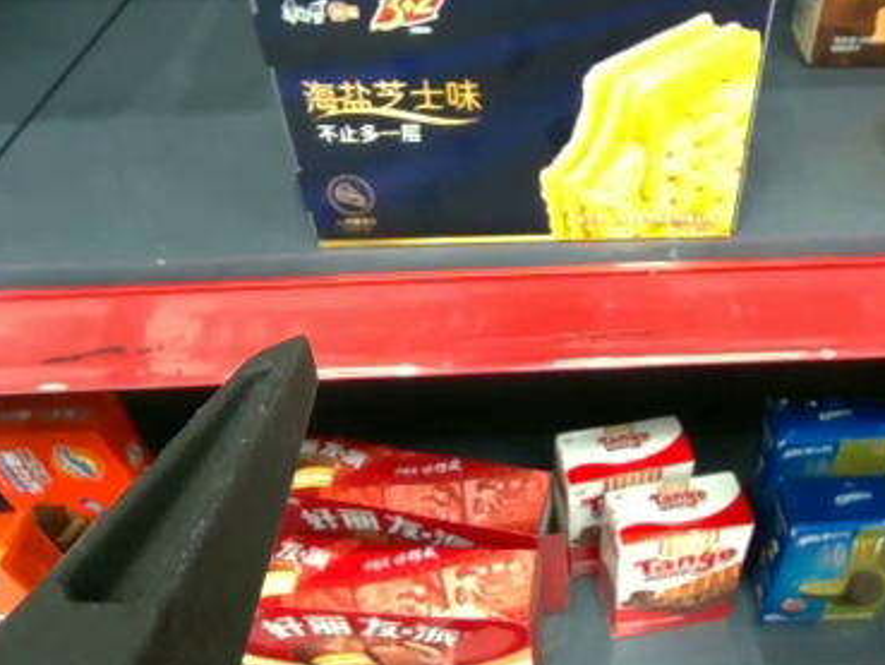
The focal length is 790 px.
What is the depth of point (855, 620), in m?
0.584
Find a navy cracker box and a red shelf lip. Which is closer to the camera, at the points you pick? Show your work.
Navy cracker box: at (516, 92), depth ≈ 26.8 cm
Red shelf lip: at (725, 310), depth ≈ 33.3 cm
Depths: 26.8 < 33.3
Answer: navy cracker box
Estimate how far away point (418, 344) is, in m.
0.321
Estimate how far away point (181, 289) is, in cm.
29.9
